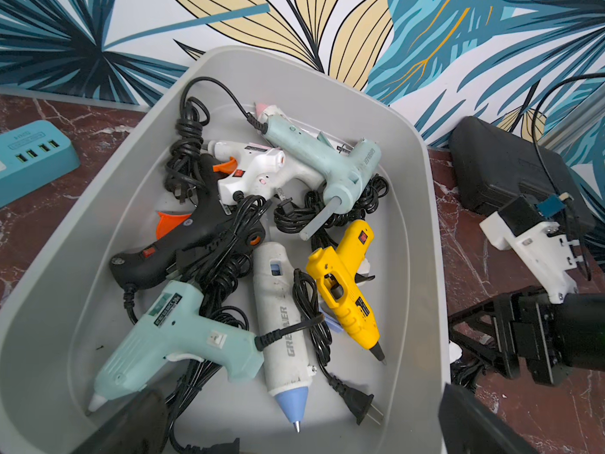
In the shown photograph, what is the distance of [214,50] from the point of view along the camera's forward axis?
0.382 metres

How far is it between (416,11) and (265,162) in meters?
0.304

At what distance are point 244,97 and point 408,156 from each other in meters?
0.259

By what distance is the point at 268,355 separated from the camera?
263 mm

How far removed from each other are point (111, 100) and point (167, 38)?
5.02 inches

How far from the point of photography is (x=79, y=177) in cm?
33.6

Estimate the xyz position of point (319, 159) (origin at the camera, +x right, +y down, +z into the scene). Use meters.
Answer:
(0.021, -0.079, 0.368)

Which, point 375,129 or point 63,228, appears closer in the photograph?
point 63,228

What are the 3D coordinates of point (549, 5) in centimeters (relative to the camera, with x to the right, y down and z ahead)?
(37.3, -31.3, 44.7)

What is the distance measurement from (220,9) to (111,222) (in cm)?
28.4

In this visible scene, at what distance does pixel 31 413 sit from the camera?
0.172 metres

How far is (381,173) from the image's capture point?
1.558 feet

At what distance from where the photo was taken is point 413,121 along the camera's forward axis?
574 mm

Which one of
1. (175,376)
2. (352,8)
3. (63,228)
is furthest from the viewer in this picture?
(352,8)

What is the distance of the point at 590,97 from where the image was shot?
1.975ft

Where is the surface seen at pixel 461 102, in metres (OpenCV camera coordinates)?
(0.303, -0.222, 0.562)

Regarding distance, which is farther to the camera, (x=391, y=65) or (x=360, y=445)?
(x=391, y=65)

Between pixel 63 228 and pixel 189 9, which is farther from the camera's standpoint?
pixel 189 9

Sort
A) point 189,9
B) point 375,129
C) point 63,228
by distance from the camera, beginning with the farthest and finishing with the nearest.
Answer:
1. point 375,129
2. point 189,9
3. point 63,228

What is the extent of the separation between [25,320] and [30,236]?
0.146m

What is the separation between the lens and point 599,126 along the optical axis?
0.615 m

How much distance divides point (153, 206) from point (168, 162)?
0.162 ft

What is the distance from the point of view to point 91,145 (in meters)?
0.362
